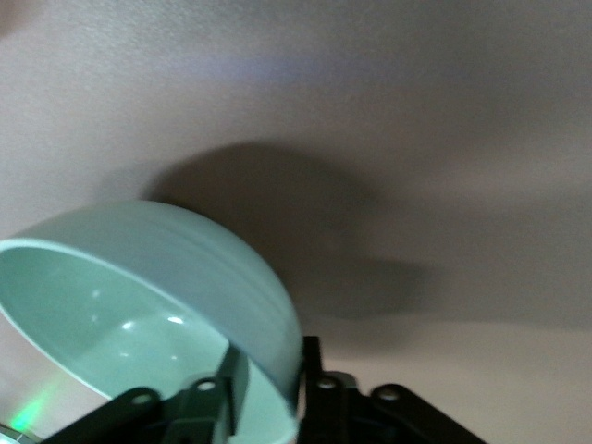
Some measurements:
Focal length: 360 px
- Of pixel (x=493, y=318) and pixel (x=104, y=14), which has the smaller depth? Answer in a sentence.
- In the depth comparison of pixel (x=493, y=318) and pixel (x=104, y=14), the closer one is pixel (x=104, y=14).
- Estimate the real-world distance between pixel (x=178, y=265) and the green bowl located at (x=139, y=277). A rough figure will do. Answer in a sentence.
- distance from pixel (x=178, y=265) to the green bowl located at (x=139, y=277) is roughly 1 cm
- Can you see whether pixel (x=548, y=334) or the green bowl located at (x=139, y=277) is farther from the camera? Answer in a sentence.
- In this photo, of pixel (x=548, y=334) and the green bowl located at (x=139, y=277), the more distant one is pixel (x=548, y=334).
- What's the camera's distance to pixel (x=178, y=265)? A rough figure will do. Tell me briefly.
- The distance between the lens and pixel (x=178, y=265) is 11 cm.
